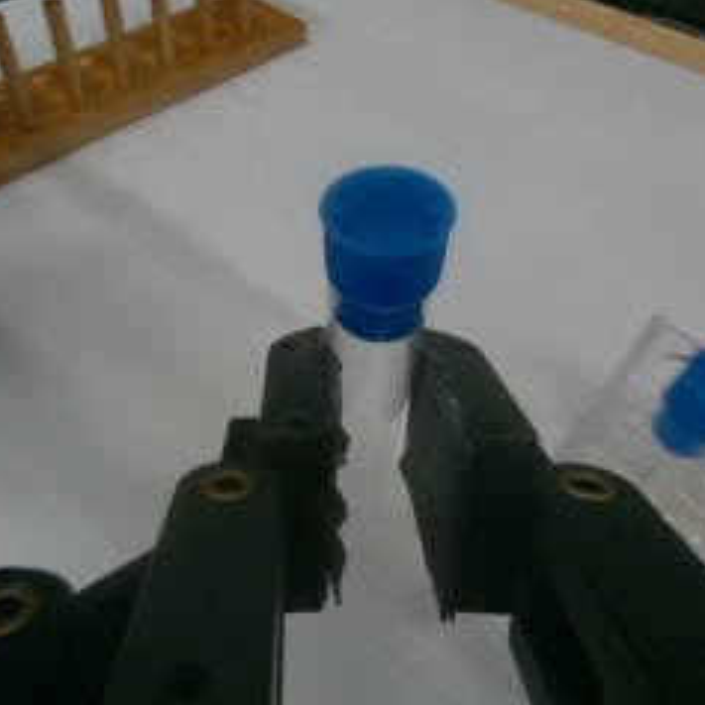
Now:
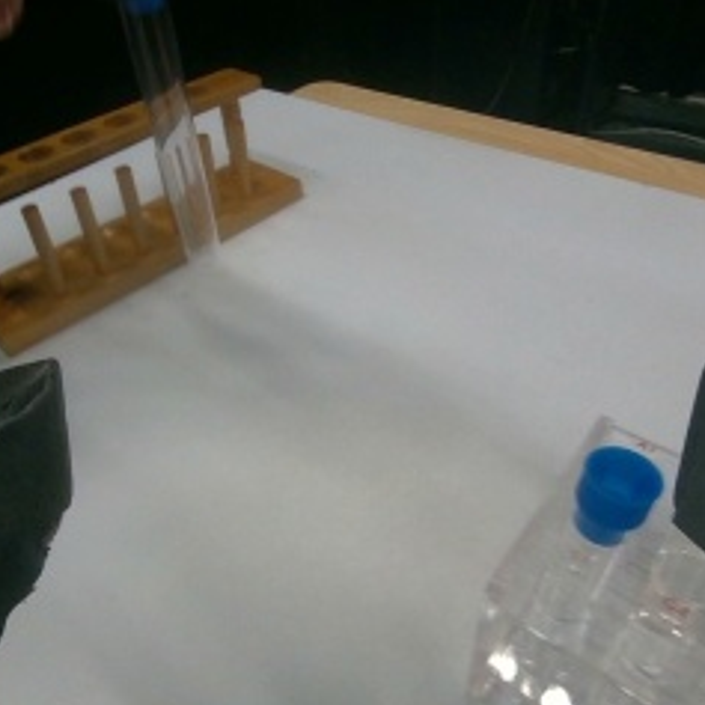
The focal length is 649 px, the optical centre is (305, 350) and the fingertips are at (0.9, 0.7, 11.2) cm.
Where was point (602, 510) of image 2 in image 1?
[695, 417]
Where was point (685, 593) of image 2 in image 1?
out of view
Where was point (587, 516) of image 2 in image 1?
[675, 422]
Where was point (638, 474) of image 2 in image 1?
out of view
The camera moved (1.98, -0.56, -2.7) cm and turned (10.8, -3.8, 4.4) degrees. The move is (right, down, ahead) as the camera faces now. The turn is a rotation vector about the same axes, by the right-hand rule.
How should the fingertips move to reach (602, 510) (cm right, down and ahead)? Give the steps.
In image 1: (695, 417)
Lens distortion: small
With the camera's turn undone = (695, 417) rotated by (-10.8, 3.8, -4.4) degrees = (781, 516)
Shift in x = 781 - 602 = 179 px
Pixels from centre = 781 - 305 = 476 px
Depth = (focal length × move right - pixels from centre × move ahead) / shift = (649 × 1.98 - 476 × (-2.7)) / 179 = (1285.02 - (-1285.2)) / 179 = 2570.22 / 179 = 14.4 cm
Right of the camera = (x - centre x) × depth / focal length = (602 - 305) × 14.4 / 649 = 6.6 cm
Down from the camera = (y - centre y) × depth / focal length = (510 - 350) × 14.4 / 649 = 3.6 cm
From the fingertips = (right, down, depth) - fingertips = (6.6, 3.6, 14.4) - (0.9, 0.7, 11.2) = (5.7, 2.9, 3.2) cm
Between the fingers? no
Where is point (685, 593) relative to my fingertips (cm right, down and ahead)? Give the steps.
In image 1: out of view, so can't triangulate
Depth ≈ 16.7 cm
Right of the camera = (x - centre x) × depth / focal length = (685 - 305) × 16.7 / 649 = 9.8 cm
Down from the camera = (y - centre y) × depth / focal length = (593 - 350) × 16.7 / 649 = 6.3 cm
From the fingertips = (right, down, depth) - fingertips = (9.8, 6.3, 16.7) - (0.9, 0.7, 11.2) = (8.9, 5.6, 5.5) cm
Between the fingers? no
